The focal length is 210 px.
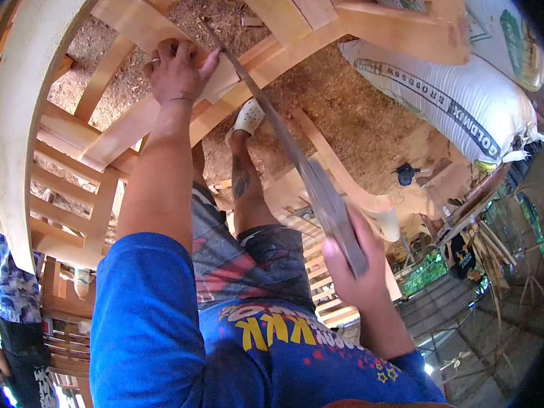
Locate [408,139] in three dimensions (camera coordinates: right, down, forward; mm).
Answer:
(1076, -490, 1330)

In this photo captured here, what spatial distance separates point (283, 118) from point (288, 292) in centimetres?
77.1

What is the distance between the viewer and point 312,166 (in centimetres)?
21.8

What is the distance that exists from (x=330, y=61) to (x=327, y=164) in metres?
0.489

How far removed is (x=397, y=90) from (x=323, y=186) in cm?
77.4

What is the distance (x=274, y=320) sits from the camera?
0.755ft

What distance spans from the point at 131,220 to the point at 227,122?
811 millimetres

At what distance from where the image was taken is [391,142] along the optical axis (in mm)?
1301

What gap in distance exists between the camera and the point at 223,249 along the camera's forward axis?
1.438ft

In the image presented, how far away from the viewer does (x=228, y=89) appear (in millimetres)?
384

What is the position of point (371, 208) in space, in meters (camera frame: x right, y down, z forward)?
(0.302, 0.014, 0.580)

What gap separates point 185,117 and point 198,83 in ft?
0.235

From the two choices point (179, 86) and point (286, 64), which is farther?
point (286, 64)

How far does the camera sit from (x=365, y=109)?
1.007 meters

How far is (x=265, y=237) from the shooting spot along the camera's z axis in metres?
0.568

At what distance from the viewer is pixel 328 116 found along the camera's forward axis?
3.280 ft

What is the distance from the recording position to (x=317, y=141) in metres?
0.778

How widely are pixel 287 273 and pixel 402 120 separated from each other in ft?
4.257

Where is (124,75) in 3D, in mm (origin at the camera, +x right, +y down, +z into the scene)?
(-555, -487, 531)
